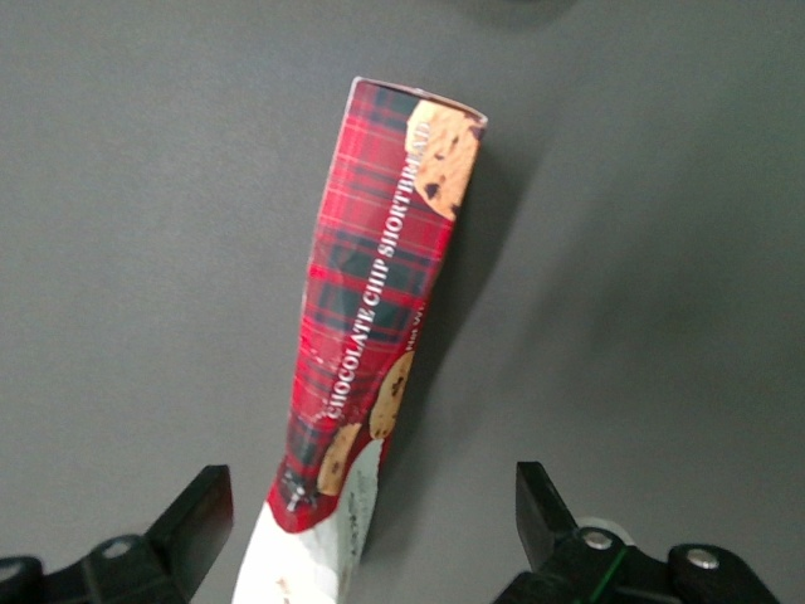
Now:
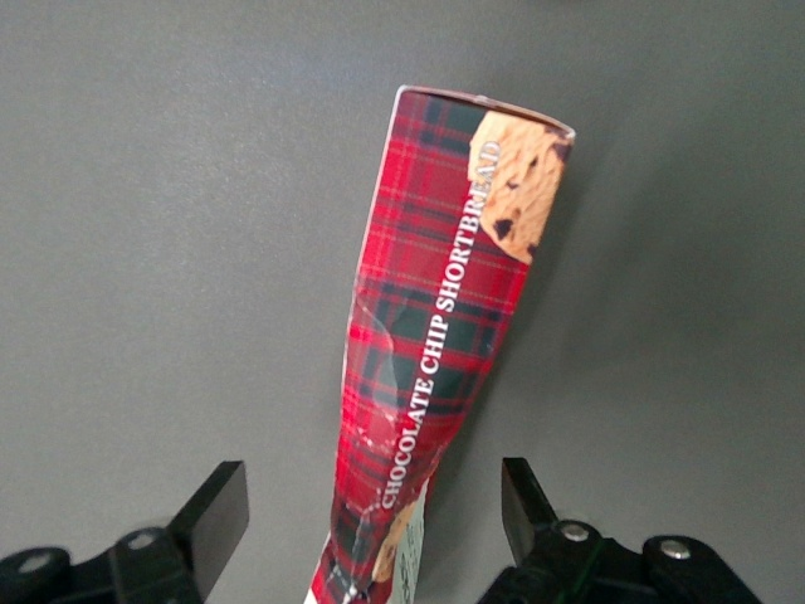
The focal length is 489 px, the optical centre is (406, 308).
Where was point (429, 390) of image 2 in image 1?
[370, 319]
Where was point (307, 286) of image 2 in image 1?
[284, 260]
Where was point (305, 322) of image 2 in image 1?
[280, 292]
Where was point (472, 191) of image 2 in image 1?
[408, 160]
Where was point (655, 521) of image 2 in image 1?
[587, 492]
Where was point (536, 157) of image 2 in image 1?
[457, 136]
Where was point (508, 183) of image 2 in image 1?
[436, 155]
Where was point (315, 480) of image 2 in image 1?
[281, 440]
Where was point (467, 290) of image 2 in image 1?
[403, 239]
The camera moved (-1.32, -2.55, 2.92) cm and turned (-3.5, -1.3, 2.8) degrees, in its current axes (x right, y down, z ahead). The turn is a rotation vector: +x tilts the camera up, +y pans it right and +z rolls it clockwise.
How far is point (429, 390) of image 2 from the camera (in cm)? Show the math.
Same point in image 1: (370, 319)
Lens distortion: small
With the camera's turn undone = (370, 319) rotated by (3.5, 1.3, -2.8) degrees = (381, 291)
Shift in y = 291 - 390 = -99 px
Pixels from centre = 291 - 308 = -17 px
Depth = (focal length * move down - pixels from centre * move ahead) / shift = (489 * (-2.55) - (-17) * 2.92) / (-99) = (-1246.95 - (-49.64)) / (-99) = -1197.31 / (-99) = 12.1 cm
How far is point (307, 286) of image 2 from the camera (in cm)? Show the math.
Same point in image 1: (284, 260)
Lens distortion: small
With the camera's turn undone = (284, 260) rotated by (3.5, 1.3, -2.8) degrees = (292, 236)
Shift in y = 236 - 286 = -50 px
Pixels from centre = 236 - 308 = -72 px
Depth = (focal length * move down - pixels from centre * move ahead) / shift = (489 * (-2.55) - (-72) * 2.92) / (-50) = (-1246.95 - (-210.24)) / (-50) = -1036.71 / (-50) = 20.7 cm
